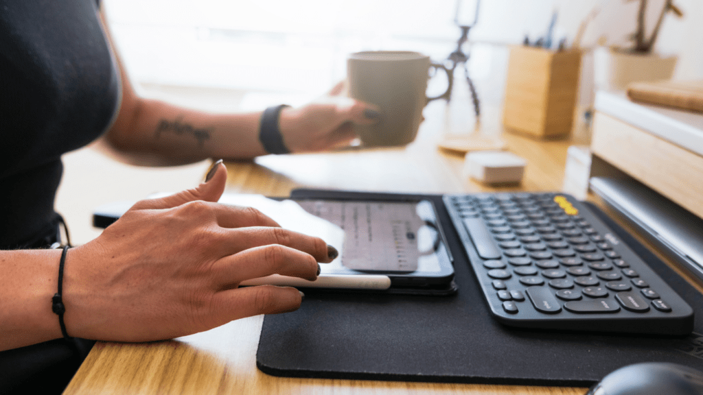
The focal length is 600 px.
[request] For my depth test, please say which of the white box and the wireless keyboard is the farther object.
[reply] The white box
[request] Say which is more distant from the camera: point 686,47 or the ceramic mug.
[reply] Point 686,47
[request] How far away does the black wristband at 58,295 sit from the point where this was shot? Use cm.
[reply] 36.7 cm
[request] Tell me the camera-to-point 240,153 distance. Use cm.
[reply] 71.4 cm
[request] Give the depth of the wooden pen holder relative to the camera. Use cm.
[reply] 79.6 cm
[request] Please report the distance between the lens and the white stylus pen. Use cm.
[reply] 40.5 cm
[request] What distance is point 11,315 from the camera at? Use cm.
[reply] 36.5 cm
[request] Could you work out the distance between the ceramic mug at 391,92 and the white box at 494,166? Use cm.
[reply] 15.8 cm
